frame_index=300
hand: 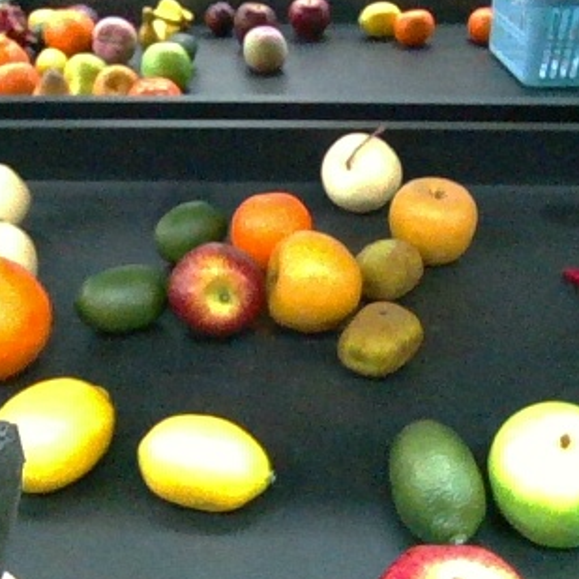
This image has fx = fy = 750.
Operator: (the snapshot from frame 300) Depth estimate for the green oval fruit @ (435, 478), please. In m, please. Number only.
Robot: 0.452
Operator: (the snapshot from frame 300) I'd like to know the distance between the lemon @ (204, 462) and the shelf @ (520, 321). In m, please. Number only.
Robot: 0.353
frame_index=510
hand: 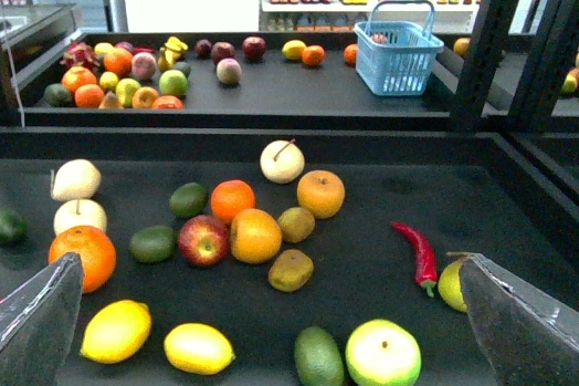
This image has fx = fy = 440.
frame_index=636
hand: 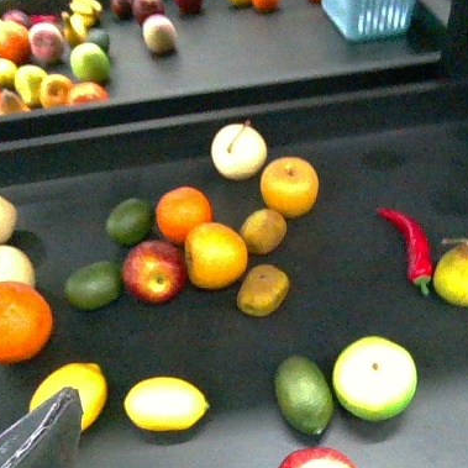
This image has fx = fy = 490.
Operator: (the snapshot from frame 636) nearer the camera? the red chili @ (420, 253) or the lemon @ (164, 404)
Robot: lemon
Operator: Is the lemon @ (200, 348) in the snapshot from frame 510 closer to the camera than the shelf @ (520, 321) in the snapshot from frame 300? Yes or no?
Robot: yes
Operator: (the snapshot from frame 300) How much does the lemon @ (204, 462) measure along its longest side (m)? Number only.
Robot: 0.086
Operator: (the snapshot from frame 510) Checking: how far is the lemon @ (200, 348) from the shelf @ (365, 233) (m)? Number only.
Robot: 0.372
